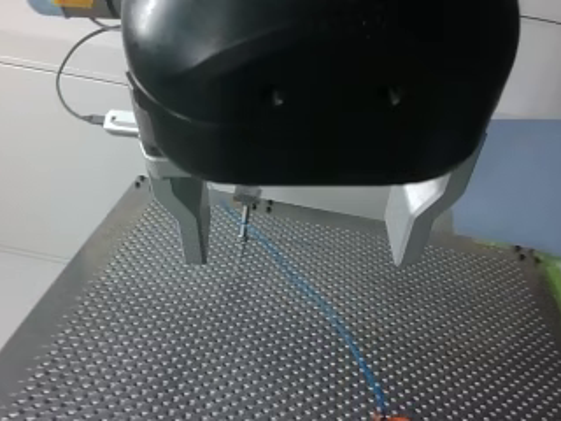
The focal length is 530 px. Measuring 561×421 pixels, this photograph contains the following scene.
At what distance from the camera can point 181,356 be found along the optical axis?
698 millimetres

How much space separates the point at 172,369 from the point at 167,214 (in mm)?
381

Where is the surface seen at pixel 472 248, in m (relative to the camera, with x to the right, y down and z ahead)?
(0.373, 0.074, 1.052)

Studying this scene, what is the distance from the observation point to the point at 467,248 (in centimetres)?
104.9

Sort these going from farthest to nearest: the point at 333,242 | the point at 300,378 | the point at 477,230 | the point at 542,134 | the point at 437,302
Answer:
the point at 542,134 > the point at 477,230 > the point at 333,242 > the point at 437,302 > the point at 300,378

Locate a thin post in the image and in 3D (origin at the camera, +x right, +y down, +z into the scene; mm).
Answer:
[242,225], at (-68, 27, 957)

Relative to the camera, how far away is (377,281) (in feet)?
2.989

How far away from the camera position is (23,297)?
1.678 m

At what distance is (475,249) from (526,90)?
2.299 feet

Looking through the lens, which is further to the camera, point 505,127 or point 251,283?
point 505,127

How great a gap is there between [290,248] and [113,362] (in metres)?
0.391

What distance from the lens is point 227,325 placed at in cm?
76.2

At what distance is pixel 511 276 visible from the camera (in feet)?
3.232

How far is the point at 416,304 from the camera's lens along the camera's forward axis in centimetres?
87.2

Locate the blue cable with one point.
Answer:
[295,281]

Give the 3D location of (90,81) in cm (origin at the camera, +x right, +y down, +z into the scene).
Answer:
(-54.5, -36.9, 152.4)

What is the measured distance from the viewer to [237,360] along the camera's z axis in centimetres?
70.8

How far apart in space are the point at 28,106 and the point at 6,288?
0.594 meters

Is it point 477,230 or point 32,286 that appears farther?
point 32,286
